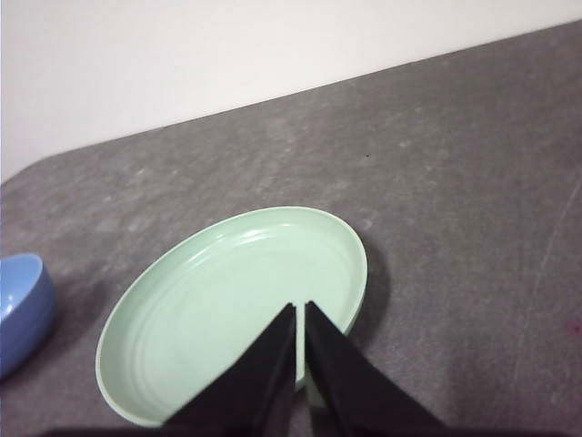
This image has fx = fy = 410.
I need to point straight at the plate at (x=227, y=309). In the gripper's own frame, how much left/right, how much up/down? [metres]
0.054m to the left / 0.107m down.
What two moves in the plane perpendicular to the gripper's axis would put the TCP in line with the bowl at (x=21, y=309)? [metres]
0.214m to the left / 0.109m down.
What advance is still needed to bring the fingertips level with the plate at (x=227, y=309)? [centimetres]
16.2cm.
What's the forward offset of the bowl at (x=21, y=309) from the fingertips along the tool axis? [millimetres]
166mm.
